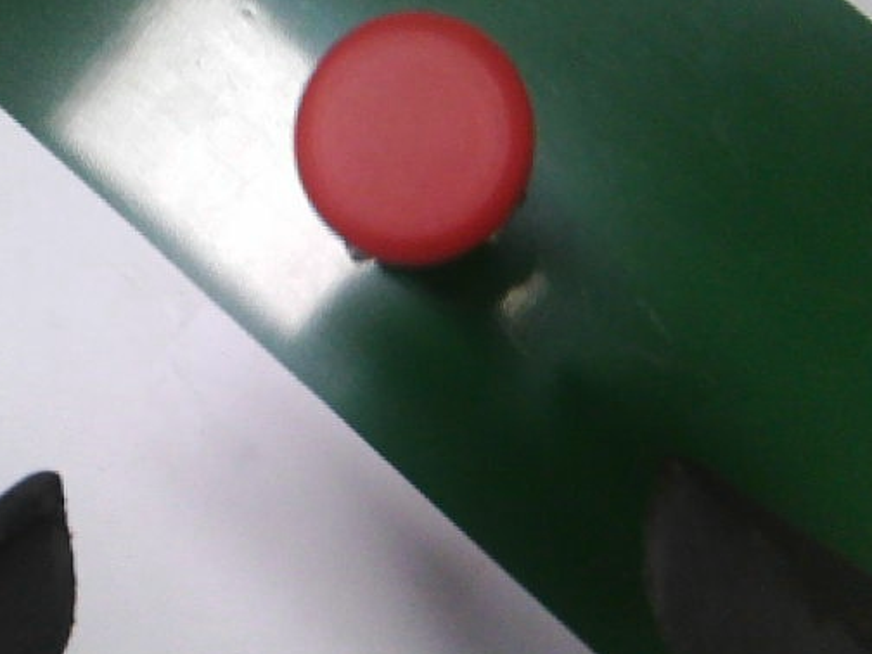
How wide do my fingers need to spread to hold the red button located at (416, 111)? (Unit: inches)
1.2in, roughly.
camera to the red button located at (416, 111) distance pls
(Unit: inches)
Approximately 4.1in.
